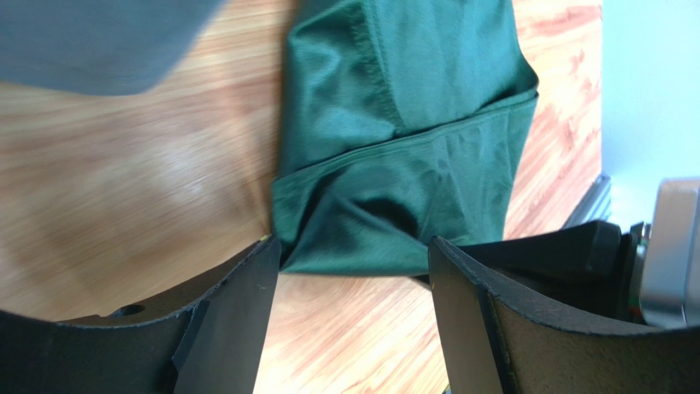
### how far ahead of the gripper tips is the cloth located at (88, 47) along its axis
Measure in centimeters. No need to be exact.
3 centimeters

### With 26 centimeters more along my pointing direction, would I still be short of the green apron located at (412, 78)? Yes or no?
no

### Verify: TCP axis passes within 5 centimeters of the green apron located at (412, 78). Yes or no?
yes

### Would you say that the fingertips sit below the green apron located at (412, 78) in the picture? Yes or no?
yes

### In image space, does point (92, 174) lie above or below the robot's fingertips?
above

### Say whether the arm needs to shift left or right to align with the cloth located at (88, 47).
left

